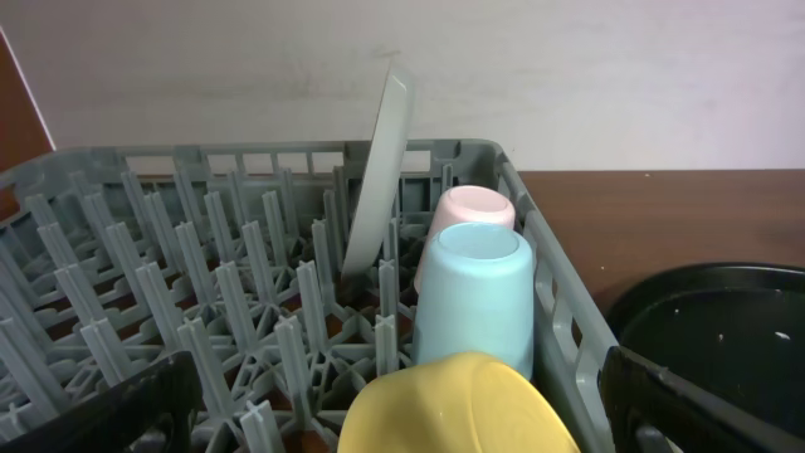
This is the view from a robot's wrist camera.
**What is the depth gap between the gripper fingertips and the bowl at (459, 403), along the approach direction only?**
3.1 centimeters along the approach axis.

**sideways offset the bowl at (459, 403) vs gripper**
2.1 centimeters right to line up with the bowl at (459, 403).

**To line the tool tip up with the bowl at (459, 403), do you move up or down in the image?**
Move down in the image.

